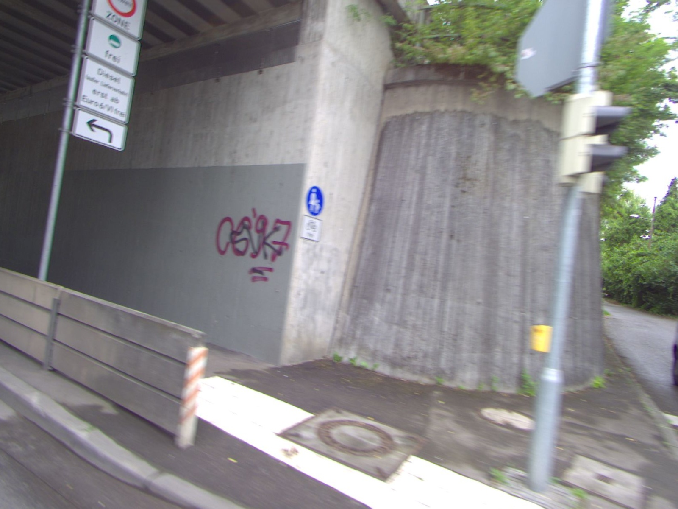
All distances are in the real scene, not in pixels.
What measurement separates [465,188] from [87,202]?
748 cm

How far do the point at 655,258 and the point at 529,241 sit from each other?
28725mm

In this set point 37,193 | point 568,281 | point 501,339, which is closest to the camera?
point 568,281

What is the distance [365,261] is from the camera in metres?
6.41

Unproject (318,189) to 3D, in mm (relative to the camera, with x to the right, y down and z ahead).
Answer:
(-278, -857, 5756)

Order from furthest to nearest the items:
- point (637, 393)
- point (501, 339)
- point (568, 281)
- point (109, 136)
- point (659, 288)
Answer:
point (659, 288)
point (637, 393)
point (501, 339)
point (109, 136)
point (568, 281)

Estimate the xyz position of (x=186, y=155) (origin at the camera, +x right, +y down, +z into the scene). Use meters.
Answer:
(-2.54, -1.59, 7.01)

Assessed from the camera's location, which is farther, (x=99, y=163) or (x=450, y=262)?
(x=99, y=163)

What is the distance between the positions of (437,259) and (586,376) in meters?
2.86

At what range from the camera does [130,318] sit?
7351 mm

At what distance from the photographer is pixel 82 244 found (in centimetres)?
862

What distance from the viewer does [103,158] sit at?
27.8 ft

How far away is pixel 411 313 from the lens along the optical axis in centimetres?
591

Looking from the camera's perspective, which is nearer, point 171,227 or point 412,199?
point 412,199

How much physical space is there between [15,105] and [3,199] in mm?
2485

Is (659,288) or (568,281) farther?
(659,288)

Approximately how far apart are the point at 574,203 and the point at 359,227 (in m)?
3.75

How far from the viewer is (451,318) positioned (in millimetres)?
5823

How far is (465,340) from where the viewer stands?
574cm

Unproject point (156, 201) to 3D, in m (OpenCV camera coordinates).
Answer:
(-3.19, -0.89, 7.36)

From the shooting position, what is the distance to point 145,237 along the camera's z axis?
294 inches

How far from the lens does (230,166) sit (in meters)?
6.39

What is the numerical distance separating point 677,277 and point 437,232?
22237mm
